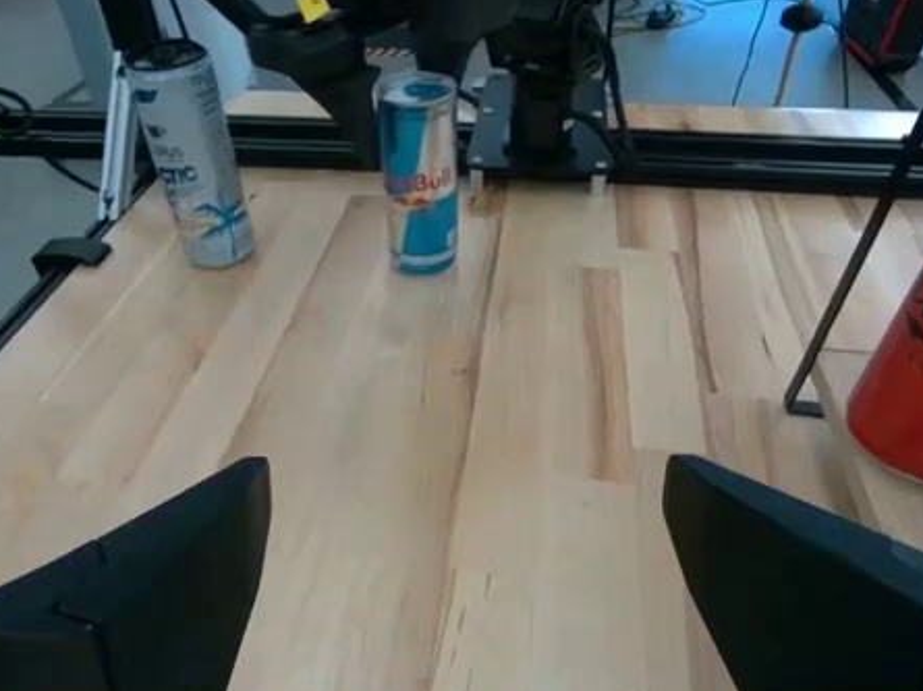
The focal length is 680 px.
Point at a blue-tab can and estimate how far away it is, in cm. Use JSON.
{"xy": [413, 94], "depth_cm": 43.1}
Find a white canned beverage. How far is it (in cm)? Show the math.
Location: (171, 67)
Edge pixels: (161, 41), (226, 264)
Apparent size = √((226 − 161)² + (264 − 41)²) = 232 px
Real size ≈ 15.9 cm
Depth = focal length × real size / apparent size = 680 × 15.9 / 232 = 46.6 cm
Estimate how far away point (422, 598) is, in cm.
32.2
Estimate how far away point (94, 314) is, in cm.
49.6
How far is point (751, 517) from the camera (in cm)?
8.4
